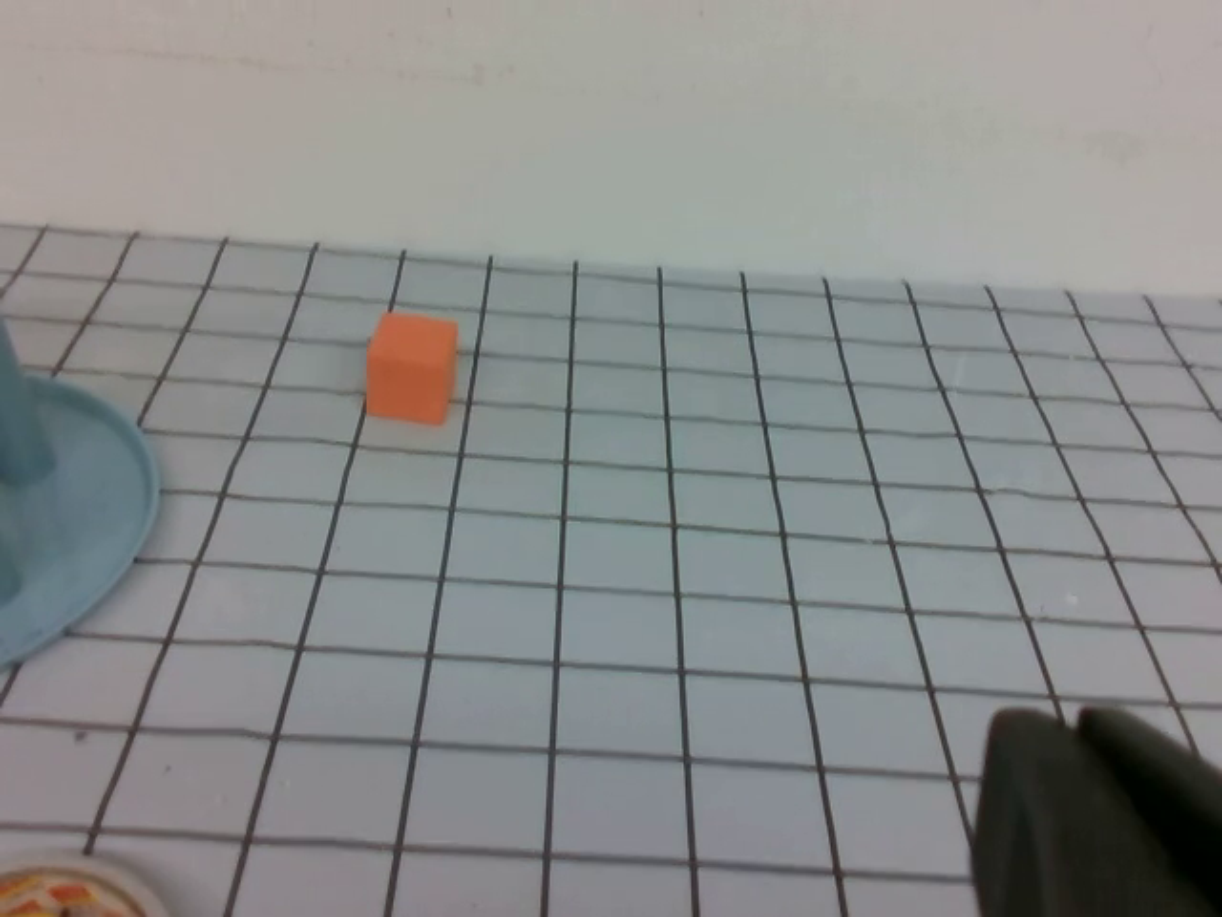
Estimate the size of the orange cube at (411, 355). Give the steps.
Actual size ≈ 4.8 cm
Opposite edges: (403, 418), (417, 316)
Apparent size = √((417 − 403)² + (418 − 316)²) = 103 px
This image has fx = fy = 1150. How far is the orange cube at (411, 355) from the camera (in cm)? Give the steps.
Depth = focal length × actual size / apparent size = 1150 × 4.8 / 103 = 53.6 cm
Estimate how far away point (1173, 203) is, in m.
0.654
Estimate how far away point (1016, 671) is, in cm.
46.0
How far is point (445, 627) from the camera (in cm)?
44.6
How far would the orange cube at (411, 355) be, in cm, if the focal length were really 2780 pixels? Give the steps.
Depth = focal length × actual size / apparent size = 2780 × 4.8 / 103 = 129.6 cm
